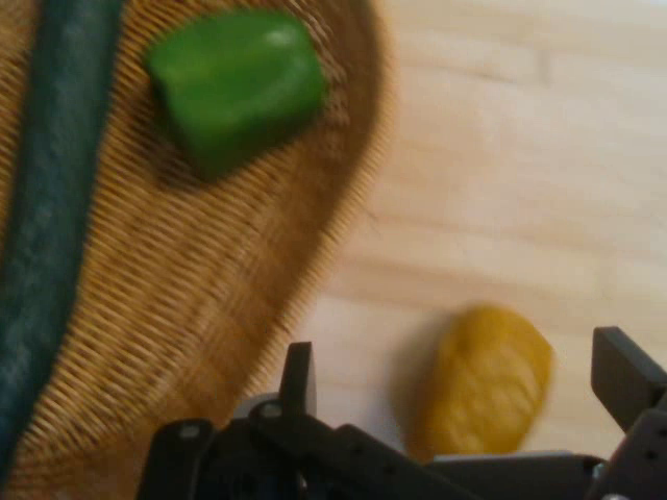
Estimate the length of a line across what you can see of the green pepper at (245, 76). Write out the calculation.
True span ~ 8.0 cm
Edge pixels: (162, 122), (311, 41)
Apparent span = sqrt((311 - 162)**2 + (122 - 41)**2) = 170 px
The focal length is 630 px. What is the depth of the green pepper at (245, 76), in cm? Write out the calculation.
Depth = focal length * true span / apparent span = 630 * 8.0 / 170 = 29.6 cm
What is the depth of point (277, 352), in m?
0.26
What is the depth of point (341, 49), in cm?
33.5
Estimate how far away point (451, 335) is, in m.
0.30
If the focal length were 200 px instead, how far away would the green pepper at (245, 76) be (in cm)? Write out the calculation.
Depth = focal length * true span / apparent span = 200 * 8.0 / 170 = 9.4 cm
